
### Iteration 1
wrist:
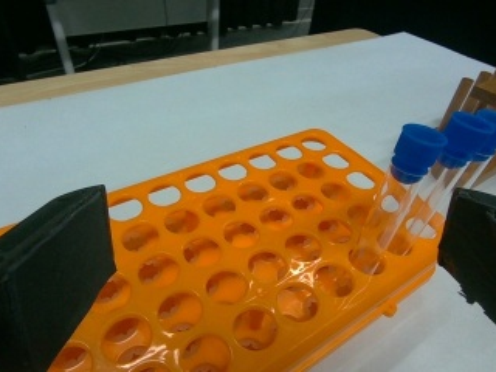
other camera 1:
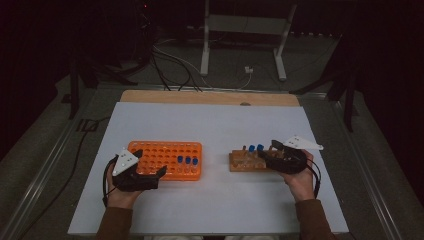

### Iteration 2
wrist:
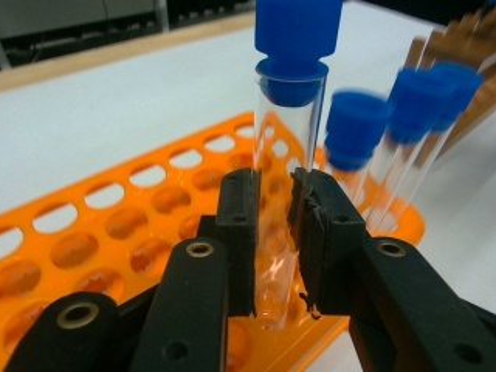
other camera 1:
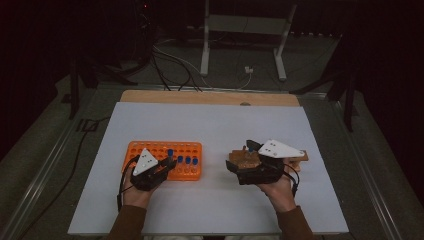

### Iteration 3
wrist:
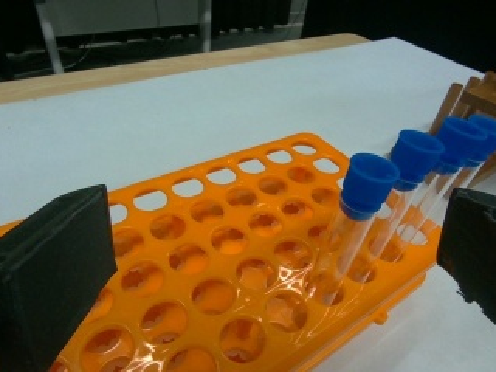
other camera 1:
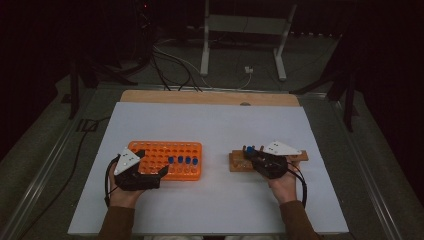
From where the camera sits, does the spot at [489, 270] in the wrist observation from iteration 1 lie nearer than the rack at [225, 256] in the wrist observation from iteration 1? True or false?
true
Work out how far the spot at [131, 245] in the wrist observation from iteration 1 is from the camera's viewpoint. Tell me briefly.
0.166 m.
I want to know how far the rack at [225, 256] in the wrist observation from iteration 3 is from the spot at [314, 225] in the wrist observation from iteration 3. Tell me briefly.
Somewhere around 0.052 m.
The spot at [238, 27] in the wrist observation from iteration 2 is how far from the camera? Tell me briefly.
Approximately 0.521 m.
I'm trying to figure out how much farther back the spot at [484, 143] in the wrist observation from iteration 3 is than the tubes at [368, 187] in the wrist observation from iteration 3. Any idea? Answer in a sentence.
The spot at [484, 143] in the wrist observation from iteration 3 sits 0.031 m further back.
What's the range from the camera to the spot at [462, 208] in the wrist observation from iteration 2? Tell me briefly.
0.230 m.
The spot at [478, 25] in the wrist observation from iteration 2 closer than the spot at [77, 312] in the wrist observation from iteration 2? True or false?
false
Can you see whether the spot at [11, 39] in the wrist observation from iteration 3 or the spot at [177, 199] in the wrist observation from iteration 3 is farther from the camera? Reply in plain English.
The spot at [11, 39] in the wrist observation from iteration 3, by depth.
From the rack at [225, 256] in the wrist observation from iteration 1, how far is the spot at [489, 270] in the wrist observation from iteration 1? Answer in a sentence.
It comes to 0.110 m.
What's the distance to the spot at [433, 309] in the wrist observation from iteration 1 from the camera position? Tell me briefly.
About 0.204 m from the camera.
